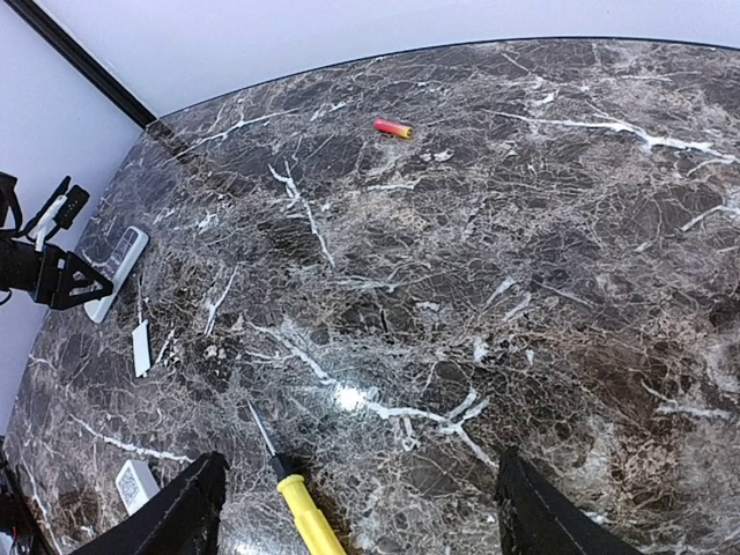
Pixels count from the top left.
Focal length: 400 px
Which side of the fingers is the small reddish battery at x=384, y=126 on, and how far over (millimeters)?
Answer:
21 mm to the right to line up with the small reddish battery at x=384, y=126.
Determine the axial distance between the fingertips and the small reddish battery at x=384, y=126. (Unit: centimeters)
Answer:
30.9 cm in the pointing direction.
